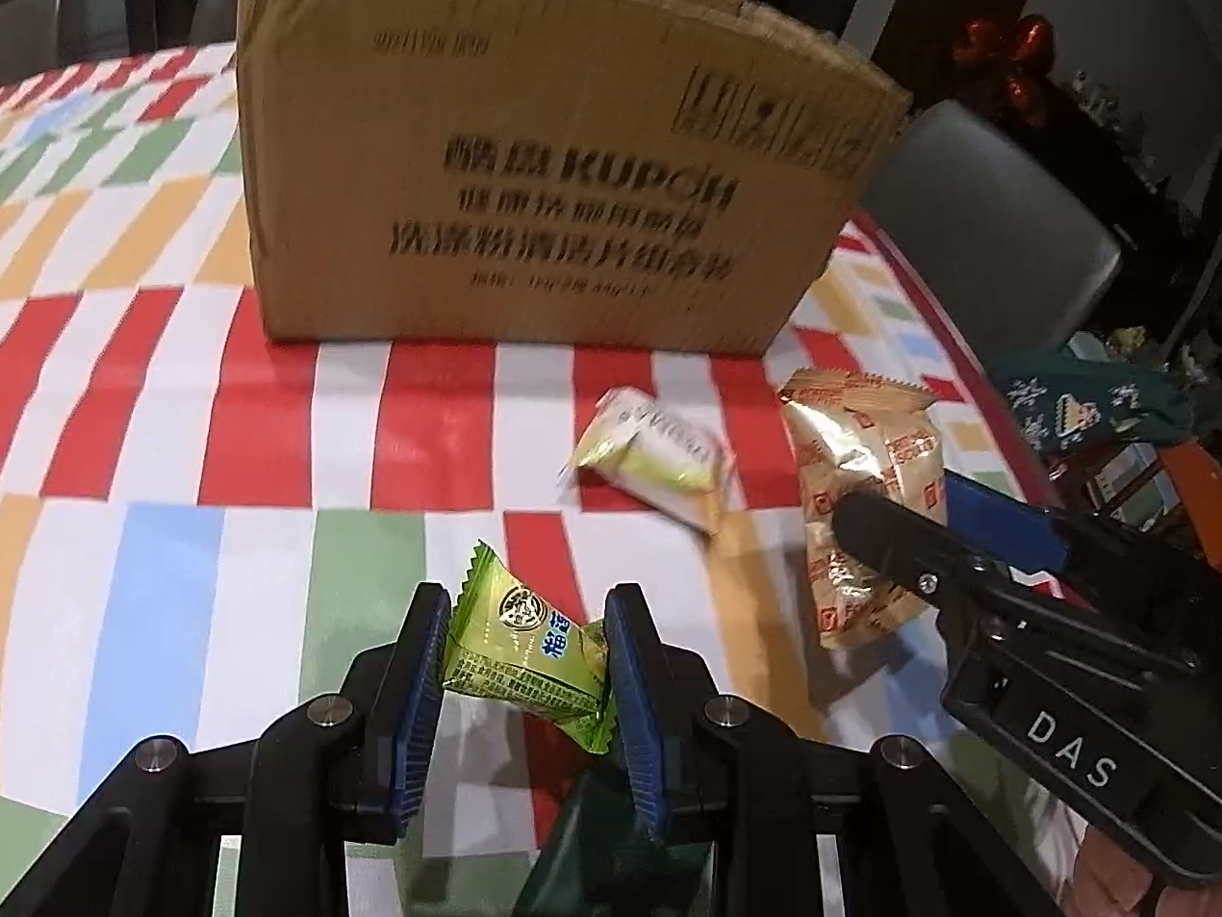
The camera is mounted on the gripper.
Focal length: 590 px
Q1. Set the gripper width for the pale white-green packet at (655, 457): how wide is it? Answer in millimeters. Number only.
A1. 32

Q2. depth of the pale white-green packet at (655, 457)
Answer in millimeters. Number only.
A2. 197

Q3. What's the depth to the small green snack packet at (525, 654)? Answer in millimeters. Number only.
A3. 110

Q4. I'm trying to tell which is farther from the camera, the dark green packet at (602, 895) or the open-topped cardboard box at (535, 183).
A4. open-topped cardboard box

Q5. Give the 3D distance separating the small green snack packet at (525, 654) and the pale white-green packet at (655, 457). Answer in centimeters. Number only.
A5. 10.4

